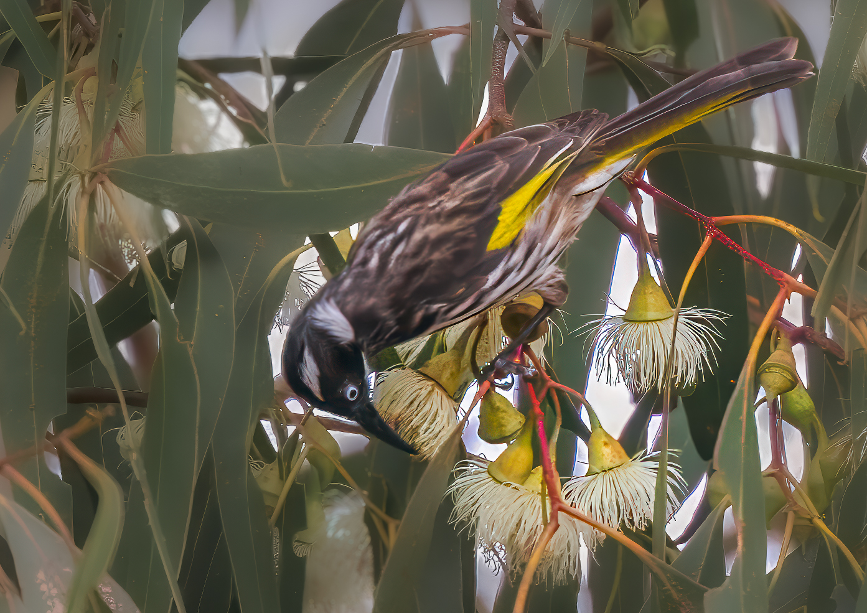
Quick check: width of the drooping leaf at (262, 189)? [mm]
About 20 millimetres, judging by the image.
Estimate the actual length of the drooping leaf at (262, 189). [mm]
I'd guess 85 millimetres.
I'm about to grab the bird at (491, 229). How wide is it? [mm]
About 47 millimetres.
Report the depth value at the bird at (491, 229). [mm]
It's roughly 137 millimetres from the lens.
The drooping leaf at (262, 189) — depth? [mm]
The camera is 137 millimetres from the drooping leaf at (262, 189).
